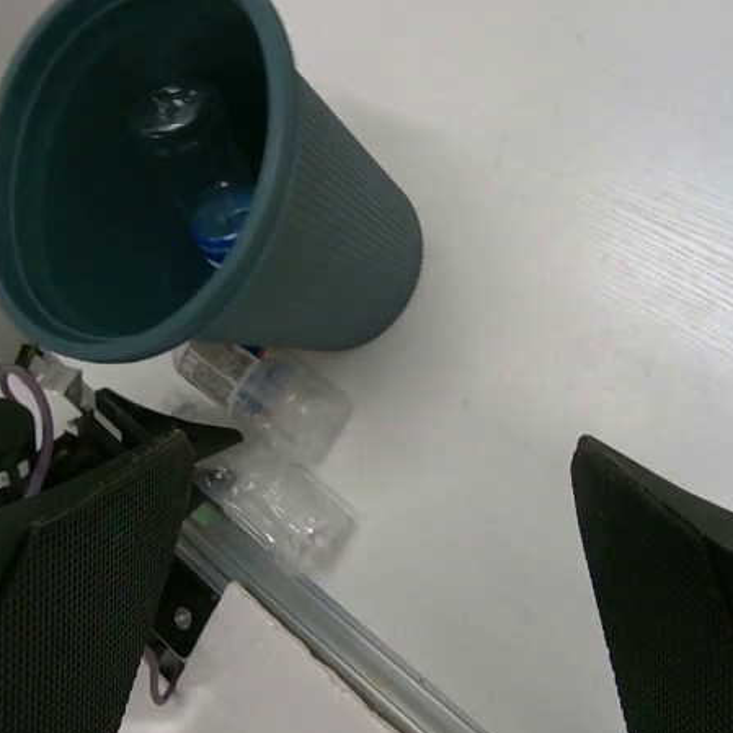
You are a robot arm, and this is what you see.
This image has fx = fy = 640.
<question>How far sideways must you move the gripper to be aligned with the dark teal bin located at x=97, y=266? Answer in a sentence.</question>
<answer>That's 209 mm left.</answer>
<question>Forward distance along the approach axis, fingertips to the dark teal bin? Tell me briefly.</question>
<answer>Looks like 251 mm.</answer>
